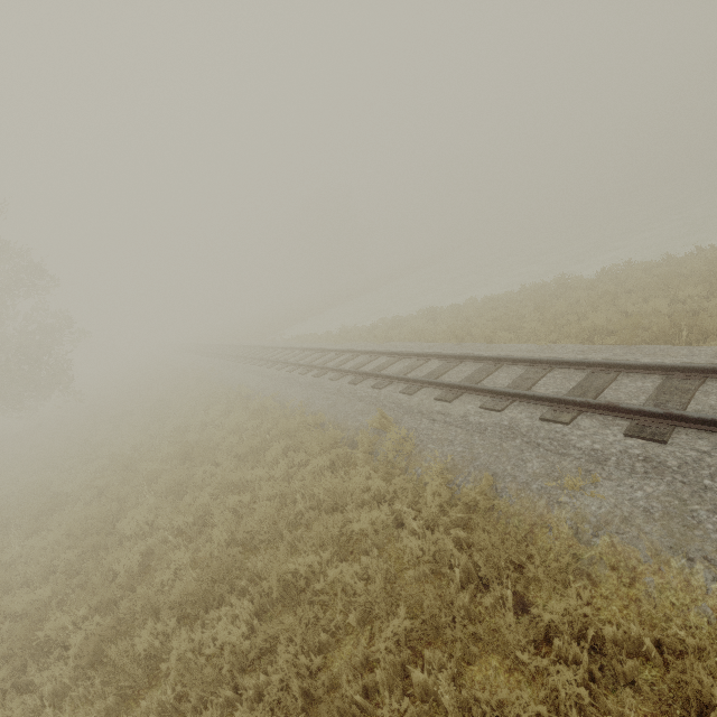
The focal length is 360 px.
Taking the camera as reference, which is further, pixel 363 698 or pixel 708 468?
pixel 708 468

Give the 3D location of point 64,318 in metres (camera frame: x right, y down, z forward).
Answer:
(-18.37, -2.48, 22.39)

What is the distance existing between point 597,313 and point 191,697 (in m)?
12.3

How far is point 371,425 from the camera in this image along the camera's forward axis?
796 centimetres

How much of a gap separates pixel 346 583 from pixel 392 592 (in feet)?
1.98

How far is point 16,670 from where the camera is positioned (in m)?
5.27

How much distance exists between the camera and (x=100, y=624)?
5.32 metres

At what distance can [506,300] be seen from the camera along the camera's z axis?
54.1 ft

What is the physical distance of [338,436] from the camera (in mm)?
8711

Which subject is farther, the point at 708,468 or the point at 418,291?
the point at 418,291

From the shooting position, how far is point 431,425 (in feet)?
24.3

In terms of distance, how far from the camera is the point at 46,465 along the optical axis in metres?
14.2

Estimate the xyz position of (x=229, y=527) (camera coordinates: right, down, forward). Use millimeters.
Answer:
(-2335, 3042, 6469)

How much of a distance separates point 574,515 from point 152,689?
18.7 feet

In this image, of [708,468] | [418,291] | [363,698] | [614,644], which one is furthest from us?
[418,291]

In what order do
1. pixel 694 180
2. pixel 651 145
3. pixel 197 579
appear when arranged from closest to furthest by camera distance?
1. pixel 197 579
2. pixel 694 180
3. pixel 651 145

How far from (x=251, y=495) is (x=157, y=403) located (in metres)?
12.1

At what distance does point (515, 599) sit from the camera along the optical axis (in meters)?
4.16

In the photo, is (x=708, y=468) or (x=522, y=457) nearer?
(x=708, y=468)

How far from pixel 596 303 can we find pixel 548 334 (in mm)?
2191

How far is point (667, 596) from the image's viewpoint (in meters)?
3.51

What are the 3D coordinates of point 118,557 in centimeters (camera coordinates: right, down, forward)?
(-456, 378, 681)
